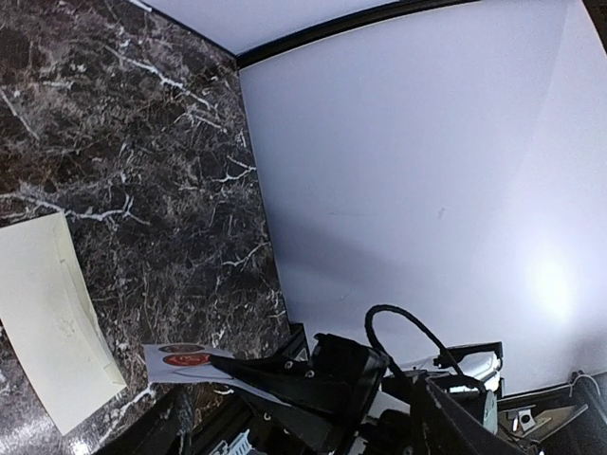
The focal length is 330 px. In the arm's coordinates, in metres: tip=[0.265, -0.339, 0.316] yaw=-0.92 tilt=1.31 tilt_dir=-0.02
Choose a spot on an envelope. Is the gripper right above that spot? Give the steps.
Envelope: pixel (47, 312)
Going straight down, the gripper lands at: (3, 346)
Gap right in the image ≈ 0.044 m
Gap up in the image ≈ 0.047 m
Image right, in the arm's axes = (cos(yaw), sin(yaw)) = (cos(-0.92), sin(-0.92)) = (0.606, -0.796)
Image up, in the arm's axes = (-sin(yaw), cos(yaw)) = (0.796, 0.606)
Move = gap right × image right + gap up × image up = 0.044 × (0.606, -0.796) + 0.047 × (0.796, 0.606) = (0.064, -0.007) m
Goal = tip + move = (0.265, -0.339) + (0.064, -0.007) = (0.329, -0.346) m
Length of the move = √(0.064² + (-0.007)²) = 0.064 m
Lined up (within 0.02 m)? 0.064 ≥ 0.02, so no
